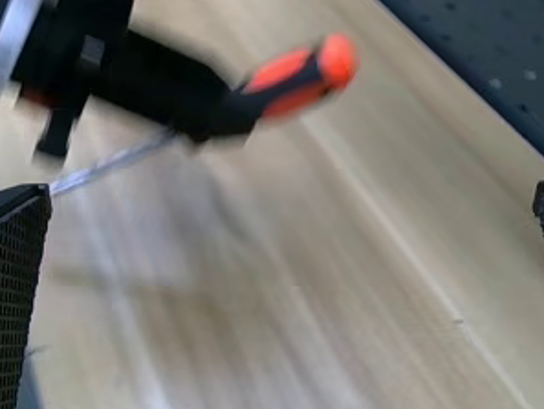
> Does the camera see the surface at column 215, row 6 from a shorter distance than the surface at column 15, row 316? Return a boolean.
False
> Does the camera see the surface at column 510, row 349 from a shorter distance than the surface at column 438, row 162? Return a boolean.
True
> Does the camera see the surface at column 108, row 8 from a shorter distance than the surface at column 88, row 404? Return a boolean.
True
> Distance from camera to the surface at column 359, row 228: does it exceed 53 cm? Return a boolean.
False
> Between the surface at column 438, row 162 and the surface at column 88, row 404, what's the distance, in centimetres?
23.0 cm.
